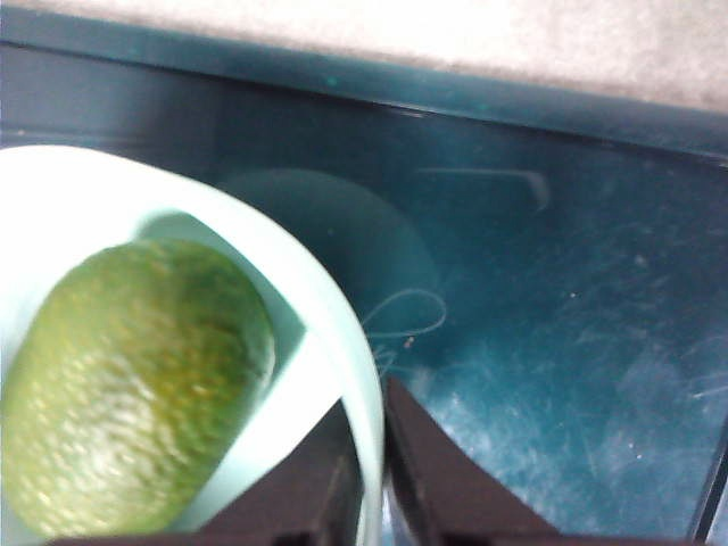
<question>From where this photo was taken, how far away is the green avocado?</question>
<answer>Close to 9.9 cm.</answer>
